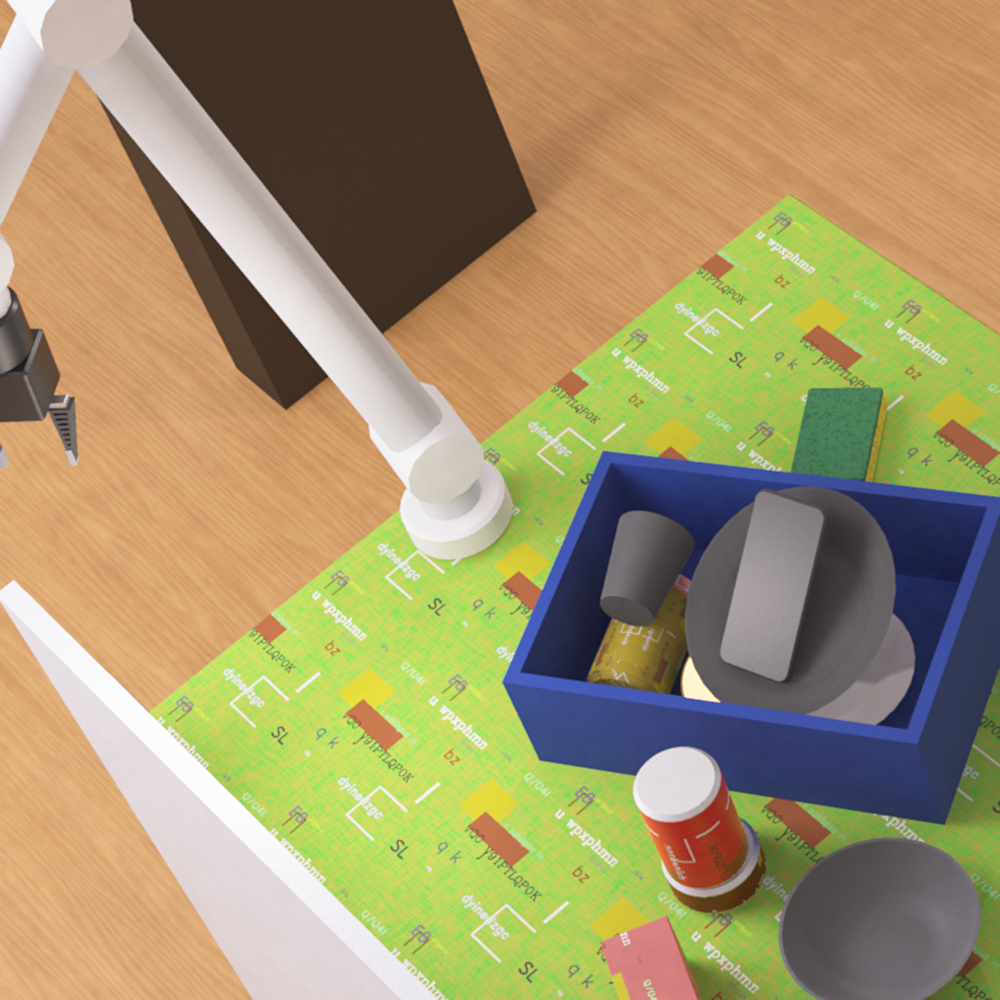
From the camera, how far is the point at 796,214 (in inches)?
139.00

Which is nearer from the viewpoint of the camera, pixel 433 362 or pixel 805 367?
pixel 805 367

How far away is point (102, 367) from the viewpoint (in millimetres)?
4559

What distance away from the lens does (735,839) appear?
299.1 cm

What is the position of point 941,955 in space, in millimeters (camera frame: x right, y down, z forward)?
(362, 373, 2945)

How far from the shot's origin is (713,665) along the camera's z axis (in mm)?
3106

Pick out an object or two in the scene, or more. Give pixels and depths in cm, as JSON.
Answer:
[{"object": "phone", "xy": [774, 585], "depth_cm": 306.7}, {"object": "can", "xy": [691, 817], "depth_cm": 293.5}]

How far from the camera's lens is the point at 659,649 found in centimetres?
315.4

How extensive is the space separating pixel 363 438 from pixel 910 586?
4.198 ft

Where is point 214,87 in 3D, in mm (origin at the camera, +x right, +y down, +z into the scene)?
(-324, -468, 4081)

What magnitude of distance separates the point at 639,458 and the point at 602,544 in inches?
3.33

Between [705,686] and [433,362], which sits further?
[433,362]

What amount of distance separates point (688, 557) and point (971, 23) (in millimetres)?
1544

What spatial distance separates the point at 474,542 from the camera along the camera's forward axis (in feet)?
11.005

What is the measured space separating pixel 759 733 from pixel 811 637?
0.106 metres

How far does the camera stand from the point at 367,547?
3.414 m

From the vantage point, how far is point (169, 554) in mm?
4321

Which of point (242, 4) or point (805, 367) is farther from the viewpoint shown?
point (242, 4)
